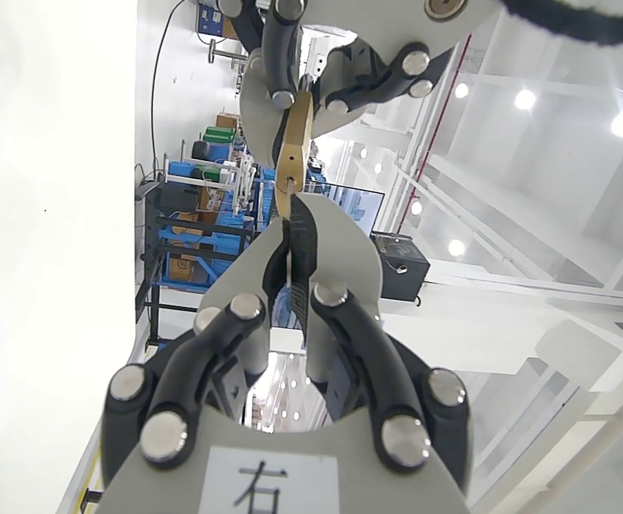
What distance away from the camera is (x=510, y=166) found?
3669 mm

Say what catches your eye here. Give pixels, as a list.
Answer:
- brass lock (296, 143)

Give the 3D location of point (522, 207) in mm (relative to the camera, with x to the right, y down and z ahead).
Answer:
(2208, -523, 3561)

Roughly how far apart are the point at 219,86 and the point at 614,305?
5.24 meters

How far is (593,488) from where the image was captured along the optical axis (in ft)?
10.15

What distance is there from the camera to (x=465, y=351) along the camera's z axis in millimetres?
2593

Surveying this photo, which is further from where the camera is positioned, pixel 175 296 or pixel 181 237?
pixel 175 296

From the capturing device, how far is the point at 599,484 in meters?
3.05

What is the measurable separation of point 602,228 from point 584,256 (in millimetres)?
271

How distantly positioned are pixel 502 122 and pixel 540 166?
2.590 feet

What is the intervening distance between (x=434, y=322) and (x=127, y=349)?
7.036 feet

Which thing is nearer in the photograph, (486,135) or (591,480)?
(591,480)

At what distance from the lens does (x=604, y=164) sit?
2.82m

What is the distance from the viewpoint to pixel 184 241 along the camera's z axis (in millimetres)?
2828

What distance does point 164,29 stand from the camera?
2143 millimetres

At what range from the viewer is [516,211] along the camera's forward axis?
3.56 metres

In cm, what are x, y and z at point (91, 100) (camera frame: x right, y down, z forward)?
(-22.4, -16.1, 29.7)

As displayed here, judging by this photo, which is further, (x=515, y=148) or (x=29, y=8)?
(x=515, y=148)
